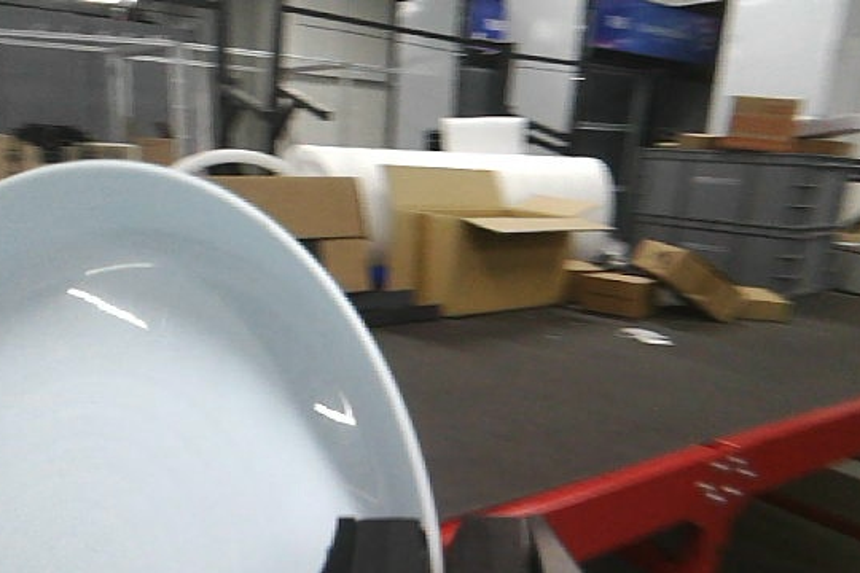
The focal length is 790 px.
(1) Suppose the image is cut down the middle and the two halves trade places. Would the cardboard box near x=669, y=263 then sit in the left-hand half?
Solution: yes
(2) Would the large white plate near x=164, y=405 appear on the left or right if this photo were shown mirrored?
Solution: right
